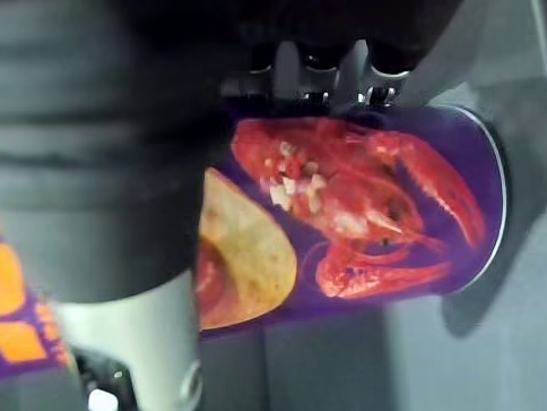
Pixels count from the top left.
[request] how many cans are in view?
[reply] There is one can.
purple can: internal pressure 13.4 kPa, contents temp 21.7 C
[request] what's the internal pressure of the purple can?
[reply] 13.4 kPa
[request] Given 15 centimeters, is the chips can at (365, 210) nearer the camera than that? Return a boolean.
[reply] true
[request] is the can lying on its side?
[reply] Yes, it is.
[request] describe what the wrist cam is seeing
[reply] A purple can printed with a red crayfish and a chip lies on a grey surface, partly hidden by black and silver gripper parts.
